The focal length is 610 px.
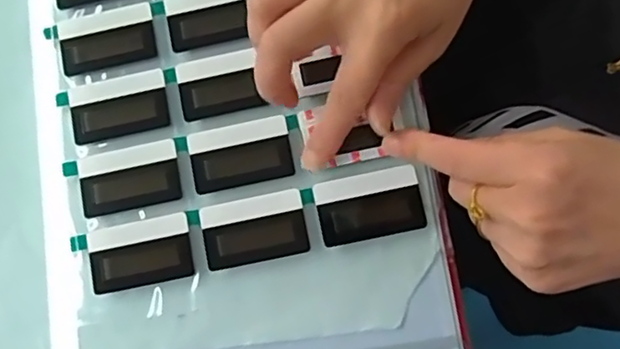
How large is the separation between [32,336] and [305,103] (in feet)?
0.625

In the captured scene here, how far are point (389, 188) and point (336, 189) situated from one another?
0.028 metres

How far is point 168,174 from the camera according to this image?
12.89 inches

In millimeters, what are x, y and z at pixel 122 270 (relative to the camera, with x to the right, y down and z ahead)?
(-98, 50, 319)

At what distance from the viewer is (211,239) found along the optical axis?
31.9cm

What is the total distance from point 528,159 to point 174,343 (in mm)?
198

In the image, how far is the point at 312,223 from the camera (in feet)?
1.041

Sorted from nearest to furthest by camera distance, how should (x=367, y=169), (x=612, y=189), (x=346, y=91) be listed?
(x=612, y=189), (x=346, y=91), (x=367, y=169)

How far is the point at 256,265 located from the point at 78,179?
0.108 metres

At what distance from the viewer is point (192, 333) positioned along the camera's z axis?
12.52 inches

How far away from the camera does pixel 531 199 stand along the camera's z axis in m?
0.266

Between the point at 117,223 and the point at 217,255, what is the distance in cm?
5.7

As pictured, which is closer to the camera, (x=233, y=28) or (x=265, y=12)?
(x=265, y=12)

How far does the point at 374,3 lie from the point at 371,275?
0.442ft

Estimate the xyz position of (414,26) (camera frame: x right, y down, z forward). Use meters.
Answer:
(0.049, -0.070, 0.287)

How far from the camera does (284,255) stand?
316 millimetres

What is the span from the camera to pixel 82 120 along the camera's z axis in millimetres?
335

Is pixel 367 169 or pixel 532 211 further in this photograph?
pixel 367 169

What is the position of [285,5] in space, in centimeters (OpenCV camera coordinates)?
(-1.1, -7.8, 28.2)

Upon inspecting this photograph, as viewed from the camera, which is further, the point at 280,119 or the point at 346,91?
the point at 280,119

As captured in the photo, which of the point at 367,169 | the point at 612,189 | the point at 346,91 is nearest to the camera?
the point at 612,189

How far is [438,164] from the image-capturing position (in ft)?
0.972

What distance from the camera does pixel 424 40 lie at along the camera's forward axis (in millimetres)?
296
